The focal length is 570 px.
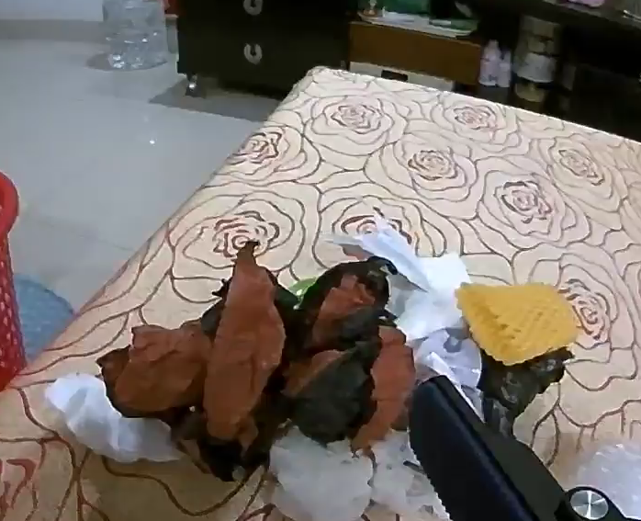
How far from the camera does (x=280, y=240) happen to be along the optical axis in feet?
1.36

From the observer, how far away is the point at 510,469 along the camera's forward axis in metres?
0.08

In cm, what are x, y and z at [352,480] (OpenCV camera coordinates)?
(1.7, 9.1, 22.6)

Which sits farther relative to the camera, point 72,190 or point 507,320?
point 72,190

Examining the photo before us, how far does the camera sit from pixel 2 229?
27.3cm

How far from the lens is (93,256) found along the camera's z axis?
102.4cm

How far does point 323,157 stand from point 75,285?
24.81 inches

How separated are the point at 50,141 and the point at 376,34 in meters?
0.94

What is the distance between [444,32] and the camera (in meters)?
1.40

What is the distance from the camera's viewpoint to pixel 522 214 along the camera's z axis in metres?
0.48

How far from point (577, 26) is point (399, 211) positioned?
1.10 meters

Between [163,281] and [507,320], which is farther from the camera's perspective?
[163,281]

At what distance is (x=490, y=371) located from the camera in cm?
28.7

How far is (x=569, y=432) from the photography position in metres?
0.30

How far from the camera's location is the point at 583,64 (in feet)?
4.08

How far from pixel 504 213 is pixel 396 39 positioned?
109.6cm

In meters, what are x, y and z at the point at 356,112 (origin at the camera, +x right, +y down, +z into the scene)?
(0.045, -0.164, 0.624)

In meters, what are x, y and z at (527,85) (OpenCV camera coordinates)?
(0.626, -0.487, 1.527)

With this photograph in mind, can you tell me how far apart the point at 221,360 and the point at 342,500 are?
0.08 m

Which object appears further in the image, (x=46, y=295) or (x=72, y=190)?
(x=72, y=190)

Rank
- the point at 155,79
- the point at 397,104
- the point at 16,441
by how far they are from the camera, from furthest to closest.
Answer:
the point at 155,79 > the point at 397,104 > the point at 16,441

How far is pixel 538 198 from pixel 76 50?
209.4cm

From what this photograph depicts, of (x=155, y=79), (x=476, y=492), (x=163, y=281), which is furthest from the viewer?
(x=155, y=79)
